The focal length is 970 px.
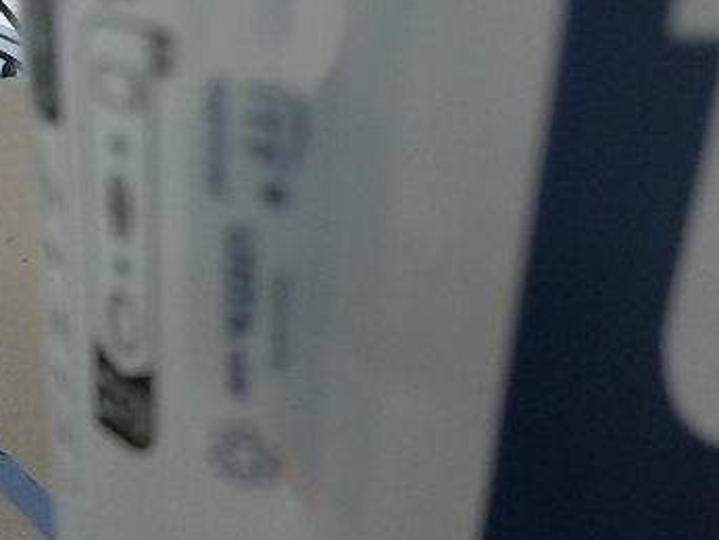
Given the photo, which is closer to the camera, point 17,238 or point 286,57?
point 286,57

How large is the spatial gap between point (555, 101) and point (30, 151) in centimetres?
48.0

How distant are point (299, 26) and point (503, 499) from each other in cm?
3.9

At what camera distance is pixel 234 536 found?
0.083m

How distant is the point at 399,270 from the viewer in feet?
0.228

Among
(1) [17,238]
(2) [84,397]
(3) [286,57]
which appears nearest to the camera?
(3) [286,57]

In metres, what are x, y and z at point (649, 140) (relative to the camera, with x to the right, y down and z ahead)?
(0.019, -0.009, 0.066)

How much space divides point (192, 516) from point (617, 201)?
4.4cm

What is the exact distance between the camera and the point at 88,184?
0.256 feet

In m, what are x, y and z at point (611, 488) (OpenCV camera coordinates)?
(0.020, 0.017, 0.078)

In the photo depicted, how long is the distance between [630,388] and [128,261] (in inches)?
1.58

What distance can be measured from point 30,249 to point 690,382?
377 mm

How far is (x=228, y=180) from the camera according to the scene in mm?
71

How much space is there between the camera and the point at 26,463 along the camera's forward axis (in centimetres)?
29.8

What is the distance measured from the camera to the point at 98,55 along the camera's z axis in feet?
0.238

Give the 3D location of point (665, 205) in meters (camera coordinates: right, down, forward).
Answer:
(0.021, -0.005, 0.069)

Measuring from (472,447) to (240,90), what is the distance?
0.032 metres

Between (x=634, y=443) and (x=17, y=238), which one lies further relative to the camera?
(x=17, y=238)

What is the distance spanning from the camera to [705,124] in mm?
67

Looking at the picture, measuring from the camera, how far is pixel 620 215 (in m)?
0.068

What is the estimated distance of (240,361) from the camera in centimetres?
7.5

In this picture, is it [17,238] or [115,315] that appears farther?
[17,238]

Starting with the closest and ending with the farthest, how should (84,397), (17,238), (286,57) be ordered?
(286,57)
(84,397)
(17,238)
